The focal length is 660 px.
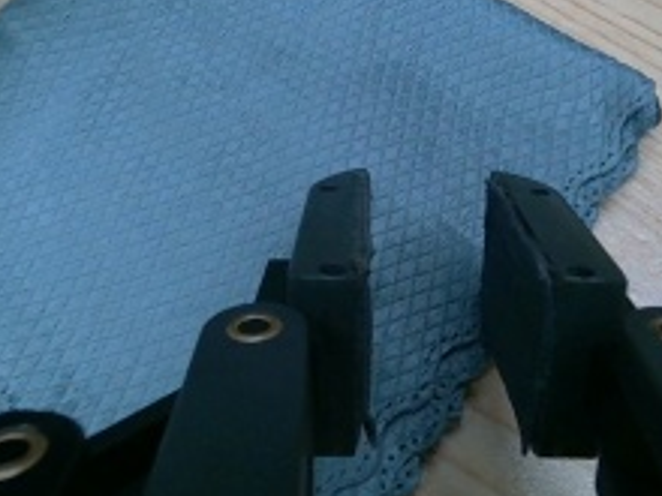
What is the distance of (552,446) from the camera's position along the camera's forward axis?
76 millimetres

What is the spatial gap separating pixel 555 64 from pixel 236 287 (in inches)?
2.97

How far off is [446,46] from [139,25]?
66 millimetres

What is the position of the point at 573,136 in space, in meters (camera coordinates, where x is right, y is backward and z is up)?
(0.045, -0.118, 0.021)

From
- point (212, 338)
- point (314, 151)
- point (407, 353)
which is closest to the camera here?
point (212, 338)

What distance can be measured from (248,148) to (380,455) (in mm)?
61

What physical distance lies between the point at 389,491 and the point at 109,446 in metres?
0.049

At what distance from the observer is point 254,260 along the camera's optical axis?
0.112m

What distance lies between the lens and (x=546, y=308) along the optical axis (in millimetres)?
71

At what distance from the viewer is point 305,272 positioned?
74 millimetres

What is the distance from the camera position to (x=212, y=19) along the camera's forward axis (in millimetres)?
138

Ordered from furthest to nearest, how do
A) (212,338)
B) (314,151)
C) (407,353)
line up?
(314,151), (407,353), (212,338)

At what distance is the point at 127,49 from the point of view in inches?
5.42

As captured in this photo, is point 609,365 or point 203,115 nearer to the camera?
point 609,365

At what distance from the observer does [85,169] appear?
0.128 m

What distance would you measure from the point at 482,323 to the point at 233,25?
8.4cm

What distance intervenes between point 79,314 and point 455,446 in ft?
0.219

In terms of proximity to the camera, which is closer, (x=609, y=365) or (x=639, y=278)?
(x=609, y=365)

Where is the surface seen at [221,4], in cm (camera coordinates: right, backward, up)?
(-2.4, -14.0, 5.3)

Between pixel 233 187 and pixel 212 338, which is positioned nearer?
pixel 212 338

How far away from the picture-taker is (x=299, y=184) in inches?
4.60

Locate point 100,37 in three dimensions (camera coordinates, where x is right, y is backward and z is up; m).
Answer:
(-0.049, -0.140, 0.045)

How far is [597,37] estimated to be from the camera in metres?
0.132
